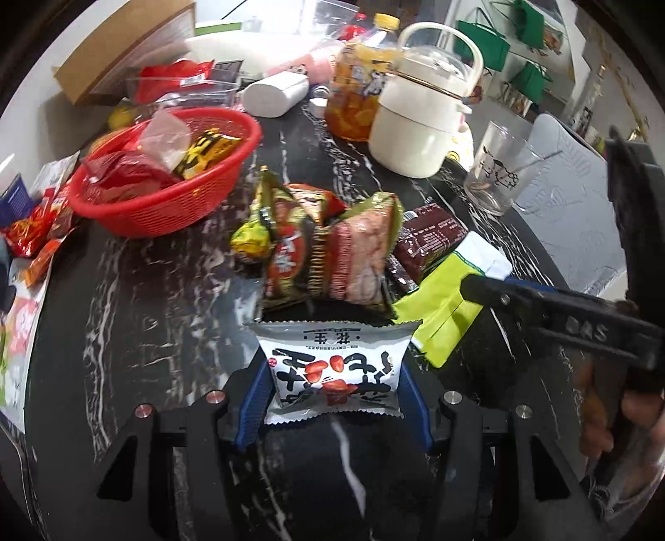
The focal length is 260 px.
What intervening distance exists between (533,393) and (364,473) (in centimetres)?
15.4

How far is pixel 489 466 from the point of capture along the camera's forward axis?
11.1 centimetres

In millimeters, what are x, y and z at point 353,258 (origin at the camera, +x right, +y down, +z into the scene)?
(11, -11, 127)

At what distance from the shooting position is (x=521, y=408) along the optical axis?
6.0 centimetres

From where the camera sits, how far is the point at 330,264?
0.408 feet

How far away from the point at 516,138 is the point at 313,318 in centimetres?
30.0

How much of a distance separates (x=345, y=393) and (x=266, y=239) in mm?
106

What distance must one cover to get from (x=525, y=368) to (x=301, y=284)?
194mm

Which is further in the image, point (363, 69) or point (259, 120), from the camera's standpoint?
point (259, 120)

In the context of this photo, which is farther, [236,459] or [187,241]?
[187,241]

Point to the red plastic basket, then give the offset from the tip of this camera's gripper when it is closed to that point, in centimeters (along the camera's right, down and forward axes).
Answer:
(166, 204), offset (-10.3, -8.3, 0.1)

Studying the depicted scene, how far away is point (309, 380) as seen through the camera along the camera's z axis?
0.324 ft

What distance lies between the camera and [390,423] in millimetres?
126

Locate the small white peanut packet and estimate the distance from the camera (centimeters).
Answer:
(333, 371), 10.1 centimeters

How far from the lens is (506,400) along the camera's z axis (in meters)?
0.14

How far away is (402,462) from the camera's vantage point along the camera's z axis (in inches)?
4.41

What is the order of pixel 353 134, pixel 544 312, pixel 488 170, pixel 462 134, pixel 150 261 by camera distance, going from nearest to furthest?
pixel 544 312, pixel 150 261, pixel 488 170, pixel 353 134, pixel 462 134

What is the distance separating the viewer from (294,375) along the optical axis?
0.325 ft

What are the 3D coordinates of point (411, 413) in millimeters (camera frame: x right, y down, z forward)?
(30, 49, 82)
